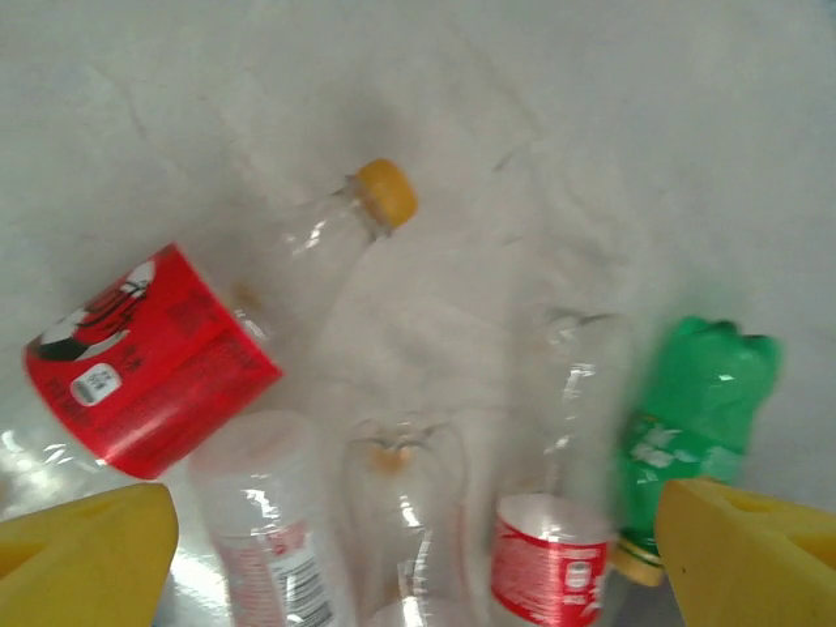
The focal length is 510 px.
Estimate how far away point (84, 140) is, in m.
0.217
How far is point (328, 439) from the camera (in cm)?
26.9
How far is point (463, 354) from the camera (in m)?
0.288
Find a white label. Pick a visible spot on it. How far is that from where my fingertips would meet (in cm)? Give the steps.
Where the fingertips would meet: pixel (414, 509), depth ≈ 9.3 cm
White label: pixel (99, 382), depth ≈ 17.0 cm
Forward = object depth − fingertip depth = 17.0 − 9.3 = 7.7 cm
Right of the fingertips ≈ -10.4 cm
Down from the fingertips ≈ -1.3 cm
Straight-line distance = √(forward² + right² + down²) = √(7.7² + (-10.4)² + (-1.3)²) = 13.0 cm
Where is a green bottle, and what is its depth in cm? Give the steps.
Pixel: (712, 378)
Edges: (631, 579), (733, 325)
Size in pixels = √((733 − 631)² + (579 − 325)²) = 274 px
True size ≈ 16.2 cm
Depth = focal length × true size ÷ size in pixels = 510 × 16.2 ÷ 274 = 30.2 cm
